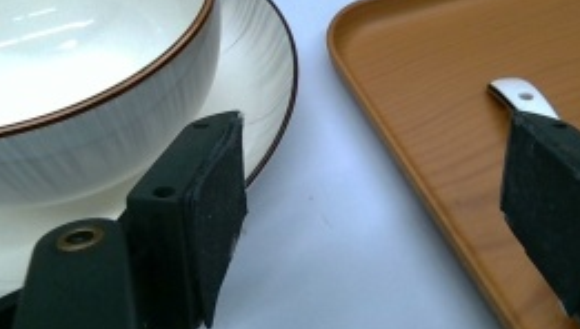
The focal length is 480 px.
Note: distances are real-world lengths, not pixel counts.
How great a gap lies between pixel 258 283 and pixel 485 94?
0.414 ft

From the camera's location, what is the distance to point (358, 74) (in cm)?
21.6

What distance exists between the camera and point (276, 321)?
153 mm

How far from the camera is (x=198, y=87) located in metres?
0.146

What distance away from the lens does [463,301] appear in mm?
155

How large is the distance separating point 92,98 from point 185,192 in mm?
53

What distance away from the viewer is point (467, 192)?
0.574ft

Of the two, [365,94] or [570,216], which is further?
[365,94]

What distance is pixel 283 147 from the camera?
0.647 feet

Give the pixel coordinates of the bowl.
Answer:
(41,47)

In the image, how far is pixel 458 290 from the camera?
0.515 ft

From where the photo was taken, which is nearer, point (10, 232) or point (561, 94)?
point (10, 232)

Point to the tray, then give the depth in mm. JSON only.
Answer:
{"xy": [407, 92], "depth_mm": 208}

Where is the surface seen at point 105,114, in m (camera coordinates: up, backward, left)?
(0.012, -0.120, 0.043)

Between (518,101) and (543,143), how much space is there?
0.116 m

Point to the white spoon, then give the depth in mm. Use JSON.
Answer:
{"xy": [523, 98], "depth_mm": 193}

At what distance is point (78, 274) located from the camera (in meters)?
0.067

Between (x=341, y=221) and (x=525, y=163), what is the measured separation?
0.090 meters

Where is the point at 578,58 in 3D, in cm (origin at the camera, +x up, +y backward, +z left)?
(5.0, -21.3, -13.7)
